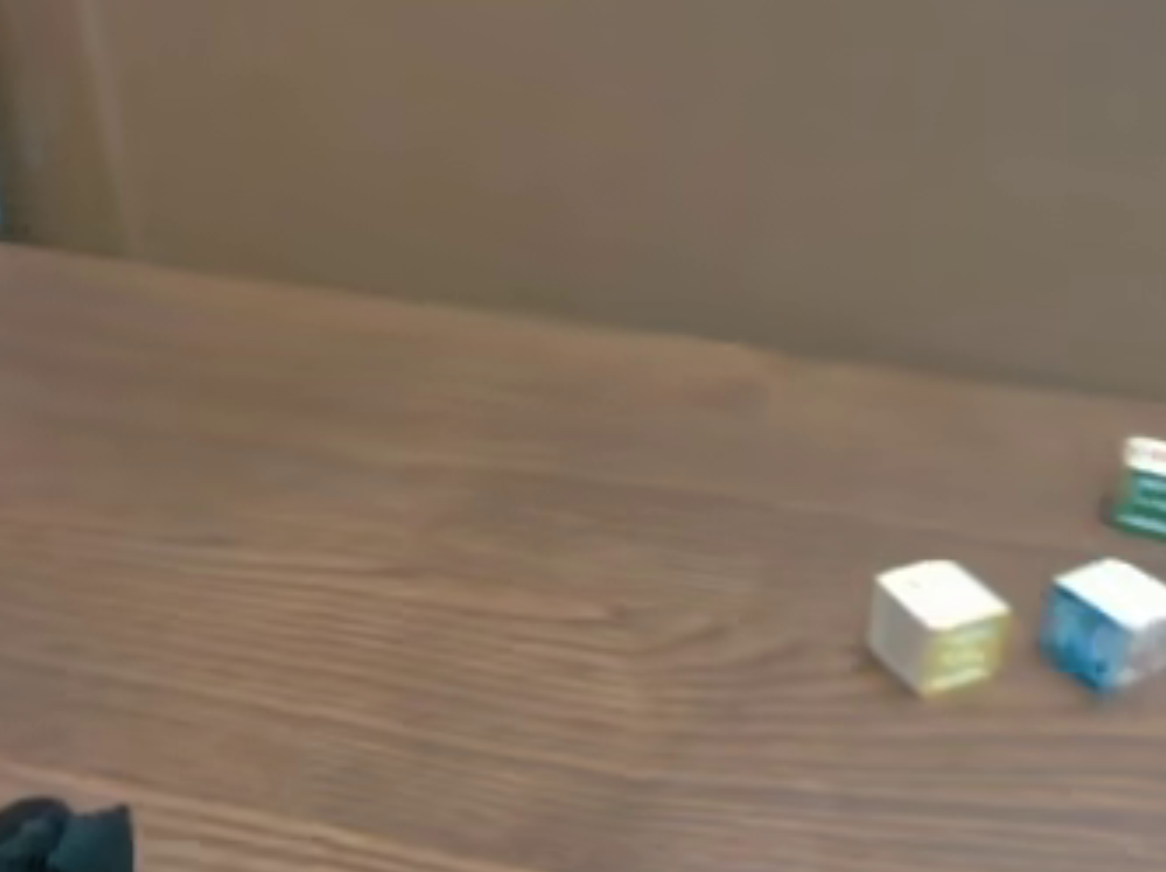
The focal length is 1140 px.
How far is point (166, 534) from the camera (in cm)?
43.4
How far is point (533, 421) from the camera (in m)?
0.530
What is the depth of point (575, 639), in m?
0.393
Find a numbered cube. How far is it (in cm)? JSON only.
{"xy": [1118, 618], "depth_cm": 37.4}
